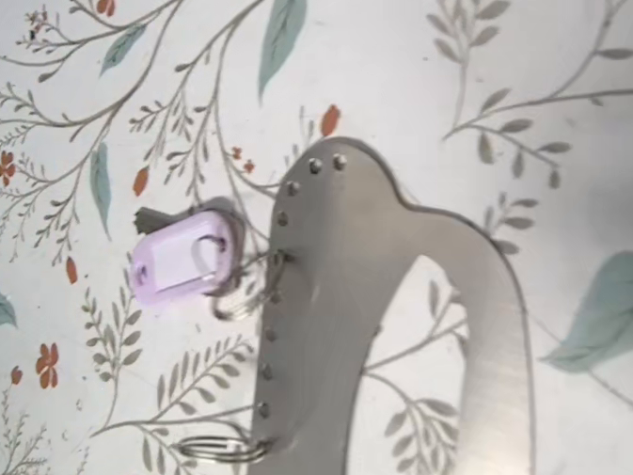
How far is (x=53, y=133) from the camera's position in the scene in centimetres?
26.8

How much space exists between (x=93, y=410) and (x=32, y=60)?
132 millimetres

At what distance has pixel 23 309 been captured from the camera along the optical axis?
281 millimetres

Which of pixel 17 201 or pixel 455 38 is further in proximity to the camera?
pixel 17 201

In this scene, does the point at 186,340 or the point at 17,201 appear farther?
the point at 17,201

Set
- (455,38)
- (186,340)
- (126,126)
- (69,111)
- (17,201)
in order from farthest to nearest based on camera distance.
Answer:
(17,201) > (69,111) > (126,126) > (186,340) > (455,38)

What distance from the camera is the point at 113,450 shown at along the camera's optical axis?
0.240m

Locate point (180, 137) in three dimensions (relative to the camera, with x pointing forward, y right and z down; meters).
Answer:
(0.217, -0.042, -0.031)

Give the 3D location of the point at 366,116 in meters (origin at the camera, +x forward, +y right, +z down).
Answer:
(0.166, 0.014, -0.030)

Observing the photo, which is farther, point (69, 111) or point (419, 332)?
point (69, 111)

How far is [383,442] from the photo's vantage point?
16.3 centimetres

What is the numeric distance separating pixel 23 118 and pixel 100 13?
0.062 m

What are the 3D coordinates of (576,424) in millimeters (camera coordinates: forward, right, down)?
(129, 55, 37)

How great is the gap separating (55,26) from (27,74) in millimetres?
25

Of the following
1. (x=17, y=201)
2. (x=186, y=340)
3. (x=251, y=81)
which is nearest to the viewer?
(x=251, y=81)

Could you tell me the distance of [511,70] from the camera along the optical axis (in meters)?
0.137

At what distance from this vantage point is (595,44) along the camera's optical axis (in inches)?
4.86

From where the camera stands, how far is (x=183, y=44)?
21.5 cm

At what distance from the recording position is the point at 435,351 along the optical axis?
6.00 inches

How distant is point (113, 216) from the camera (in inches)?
9.47

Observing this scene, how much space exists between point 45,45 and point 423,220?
0.190 meters

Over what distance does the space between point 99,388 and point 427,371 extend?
137 millimetres

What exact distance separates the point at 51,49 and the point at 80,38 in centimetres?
1.9
